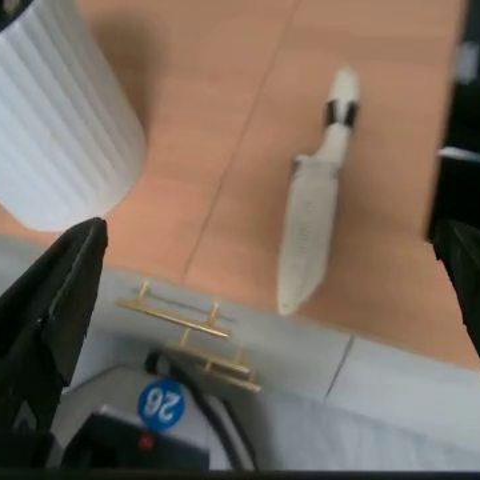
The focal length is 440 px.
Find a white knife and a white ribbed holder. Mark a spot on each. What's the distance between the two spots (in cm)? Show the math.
White knife: at (312, 199), depth ≈ 38.3 cm
White ribbed holder: at (19, 104), depth ≈ 29.4 cm
Difference in the image plane ≈ 22.1 cm
Depth difference = 38.3 - 29.4 = 8.9 cm
Total distance = sqrt(difference in the image plane^2 + depth difference^2) = sqrt(22.1^2 + 8.9^2) = 23.8 cm
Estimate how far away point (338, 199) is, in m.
0.393
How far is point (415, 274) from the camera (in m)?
0.358
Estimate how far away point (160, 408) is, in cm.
110.7
